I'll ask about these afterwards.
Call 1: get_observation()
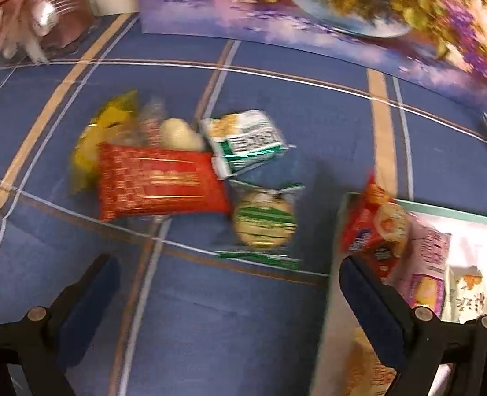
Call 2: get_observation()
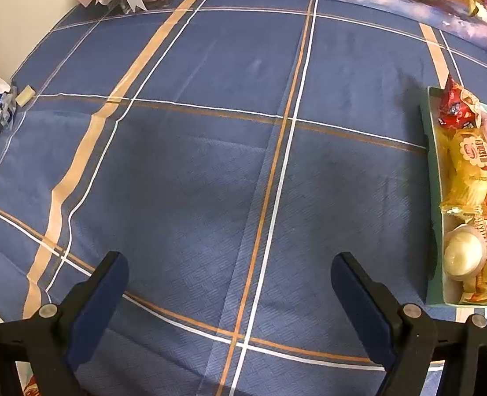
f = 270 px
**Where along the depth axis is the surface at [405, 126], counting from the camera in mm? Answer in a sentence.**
The depth is 254 mm.

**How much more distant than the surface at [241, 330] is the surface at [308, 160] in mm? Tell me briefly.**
Something like 52 mm.

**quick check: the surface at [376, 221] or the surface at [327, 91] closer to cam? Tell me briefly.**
Closer: the surface at [376, 221]

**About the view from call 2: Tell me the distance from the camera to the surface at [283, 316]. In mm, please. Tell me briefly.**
Depth: 201 mm.

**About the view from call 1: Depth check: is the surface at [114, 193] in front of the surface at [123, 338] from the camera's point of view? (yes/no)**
yes

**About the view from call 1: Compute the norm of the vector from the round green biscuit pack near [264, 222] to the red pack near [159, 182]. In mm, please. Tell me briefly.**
Estimated: 90 mm.

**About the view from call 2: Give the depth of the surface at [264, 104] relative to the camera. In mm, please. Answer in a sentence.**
The camera is 283 mm from the surface at [264, 104].

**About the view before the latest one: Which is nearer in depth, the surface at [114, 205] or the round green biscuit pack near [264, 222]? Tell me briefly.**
The surface at [114, 205], it seems.

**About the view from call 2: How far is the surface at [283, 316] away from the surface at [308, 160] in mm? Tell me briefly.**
approx 143 mm

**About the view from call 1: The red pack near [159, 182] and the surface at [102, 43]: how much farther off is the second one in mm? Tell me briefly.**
Close to 158 mm.

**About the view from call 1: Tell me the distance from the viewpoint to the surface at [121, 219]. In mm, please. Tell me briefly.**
Roughly 239 mm.

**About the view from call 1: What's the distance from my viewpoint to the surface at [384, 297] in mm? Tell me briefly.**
Around 80 mm.

